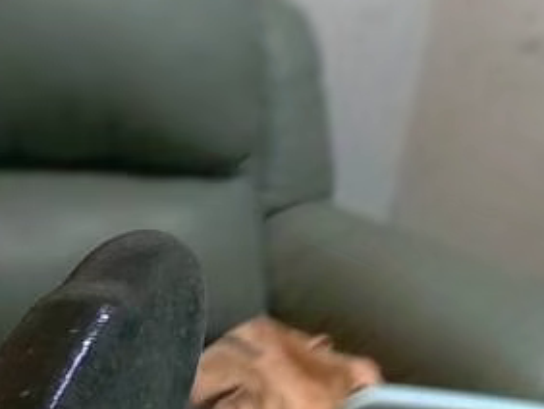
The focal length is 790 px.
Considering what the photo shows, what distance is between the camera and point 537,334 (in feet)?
2.88

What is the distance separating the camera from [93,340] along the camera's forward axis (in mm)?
72

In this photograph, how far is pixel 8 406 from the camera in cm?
6.5

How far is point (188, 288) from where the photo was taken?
0.10 m

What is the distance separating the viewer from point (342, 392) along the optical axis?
91.5 cm

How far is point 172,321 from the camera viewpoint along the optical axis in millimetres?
92

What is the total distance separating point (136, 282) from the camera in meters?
0.09

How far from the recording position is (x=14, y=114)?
3.238ft
